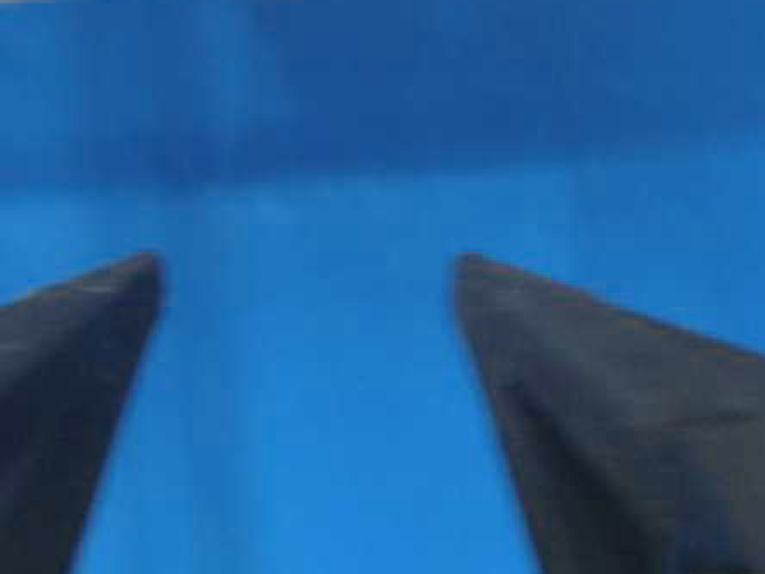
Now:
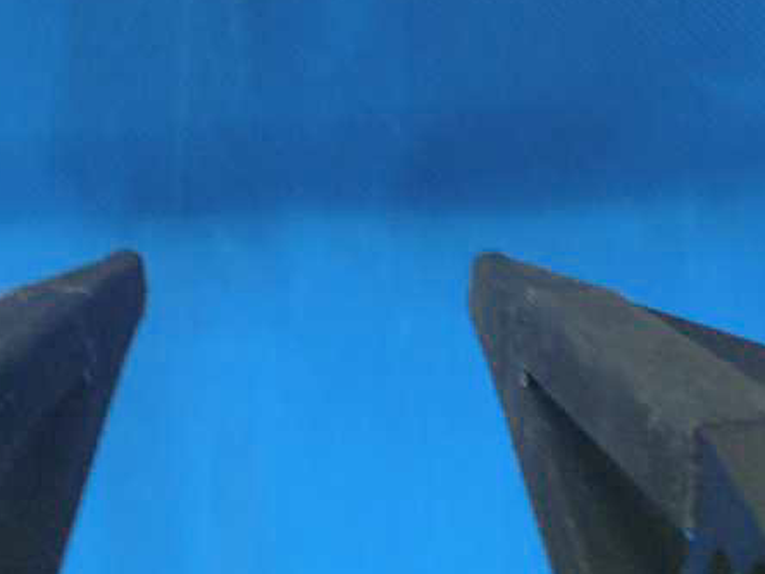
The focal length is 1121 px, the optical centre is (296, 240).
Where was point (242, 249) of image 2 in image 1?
[275, 204]
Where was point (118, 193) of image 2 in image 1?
[185, 167]
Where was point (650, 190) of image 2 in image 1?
[569, 152]
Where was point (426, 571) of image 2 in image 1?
[421, 446]
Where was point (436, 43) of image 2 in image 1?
[408, 53]
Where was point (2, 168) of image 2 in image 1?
[104, 151]
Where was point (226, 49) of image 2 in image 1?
[260, 62]
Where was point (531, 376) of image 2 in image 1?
on the gripper
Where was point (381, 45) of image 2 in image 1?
[369, 56]
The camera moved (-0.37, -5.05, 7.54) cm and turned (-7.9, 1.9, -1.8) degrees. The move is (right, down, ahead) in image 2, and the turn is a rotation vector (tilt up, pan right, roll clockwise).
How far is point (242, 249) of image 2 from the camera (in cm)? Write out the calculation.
Match in image 1: (275, 204)
Lens distortion: small
Corrected for the turn = (275, 204) rotated by (7.9, -1.9, 1.8) degrees = (241, 46)
Shift in y = 46 - 249 = -203 px
Pixels from centre = 46 - 240 = -194 px
Depth = (focal length * move down - pixels from centre * move ahead) / shift = (1121 * (-5.05) - (-194) * 7.54) / (-203) = (-5661.05 - (-1462.76)) / (-203) = -4198.29 / (-203) = 20.7 cm
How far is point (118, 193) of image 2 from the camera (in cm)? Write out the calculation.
Match in image 1: (185, 167)
Lens distortion: small
Corrected for the turn = (185, 167) rotated by (7.9, -1.9, 1.8) degrees = (150, 5)
Shift in y = 5 - 193 = -188 px
Pixels from centre = 5 - 240 = -235 px
Depth = (focal length * move down - pixels from centre * move ahead) / shift = (1121 * (-5.05) - (-235) * 7.54) / (-188) = (-5661.05 - (-1771.9)) / (-188) = -3889.15 / (-188) = 20.7 cm
